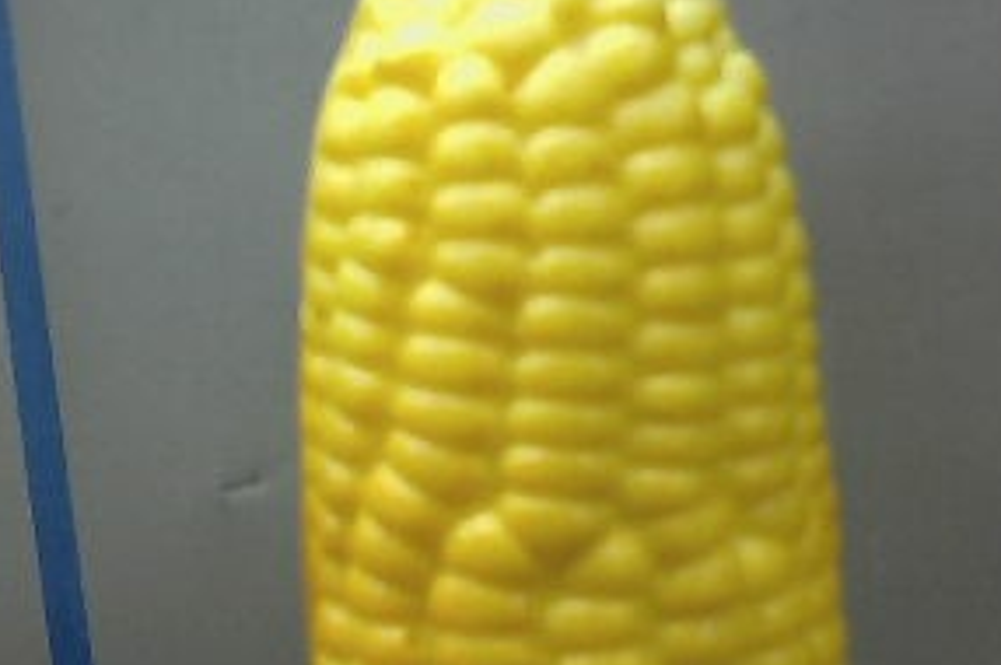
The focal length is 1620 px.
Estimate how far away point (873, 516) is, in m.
0.31
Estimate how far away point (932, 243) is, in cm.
30.4
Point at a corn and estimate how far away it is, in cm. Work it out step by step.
Location: (572, 530)
Opposite edges: (303, 387), (814, 370)
Size in the image = √((814 − 303)² + (387 − 370)²) = 511 px
Actual size ≈ 3.7 cm
Depth = focal length × actual size / size in the image = 1620 × 3.7 / 511 = 11.7 cm
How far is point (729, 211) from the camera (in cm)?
11.0
